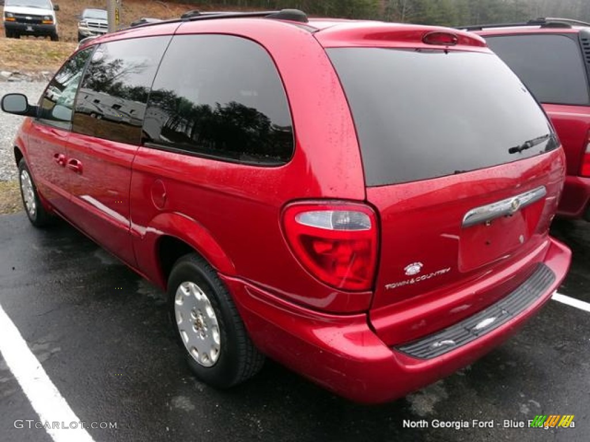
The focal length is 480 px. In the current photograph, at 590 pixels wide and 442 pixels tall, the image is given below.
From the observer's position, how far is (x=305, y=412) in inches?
93.6

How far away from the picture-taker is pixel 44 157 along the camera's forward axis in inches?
153

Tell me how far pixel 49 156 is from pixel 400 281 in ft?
10.2

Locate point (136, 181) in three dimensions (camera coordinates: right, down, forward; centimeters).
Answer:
(-86, -22, 260)

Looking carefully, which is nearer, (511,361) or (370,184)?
(370,184)

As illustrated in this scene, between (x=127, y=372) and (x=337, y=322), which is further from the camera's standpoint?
(x=127, y=372)

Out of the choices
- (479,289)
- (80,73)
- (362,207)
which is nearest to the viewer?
(362,207)

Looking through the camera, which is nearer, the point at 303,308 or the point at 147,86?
the point at 303,308

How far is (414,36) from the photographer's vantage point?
215 centimetres

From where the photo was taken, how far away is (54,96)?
3.87 m

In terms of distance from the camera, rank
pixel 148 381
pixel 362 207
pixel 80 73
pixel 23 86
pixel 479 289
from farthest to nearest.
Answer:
pixel 23 86 → pixel 80 73 → pixel 148 381 → pixel 479 289 → pixel 362 207

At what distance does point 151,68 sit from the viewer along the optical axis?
2676 mm

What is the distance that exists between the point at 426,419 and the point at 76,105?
303cm

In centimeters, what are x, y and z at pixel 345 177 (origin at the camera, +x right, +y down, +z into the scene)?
(18, -16, 172)

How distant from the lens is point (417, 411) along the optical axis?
2.40 metres

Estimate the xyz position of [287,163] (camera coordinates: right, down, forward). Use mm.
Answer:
(-28, -222, 1834)

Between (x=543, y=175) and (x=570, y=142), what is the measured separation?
176cm

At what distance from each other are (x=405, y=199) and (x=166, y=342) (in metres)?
1.86

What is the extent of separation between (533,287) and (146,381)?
6.90 feet

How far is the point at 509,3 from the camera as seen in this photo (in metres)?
67.9

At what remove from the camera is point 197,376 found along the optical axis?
2553 millimetres

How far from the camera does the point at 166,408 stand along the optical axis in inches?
93.7

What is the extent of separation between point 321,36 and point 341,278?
3.24 ft
